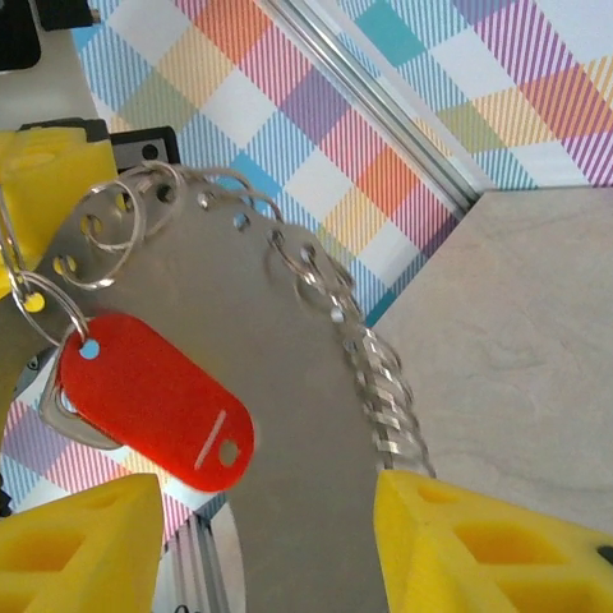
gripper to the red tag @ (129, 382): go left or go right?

left

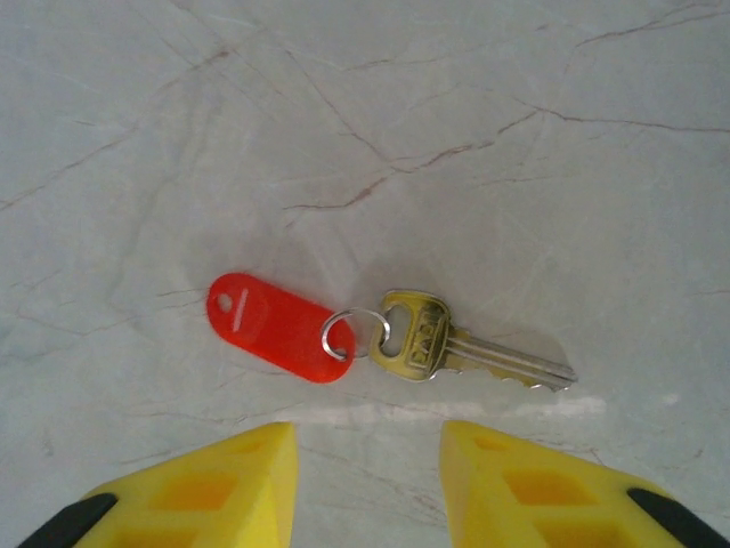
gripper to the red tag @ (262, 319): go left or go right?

left

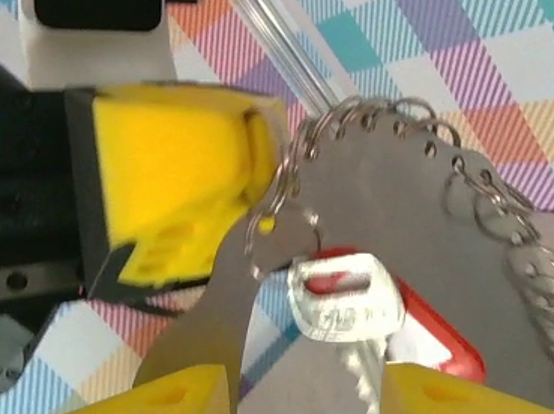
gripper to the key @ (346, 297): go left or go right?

right

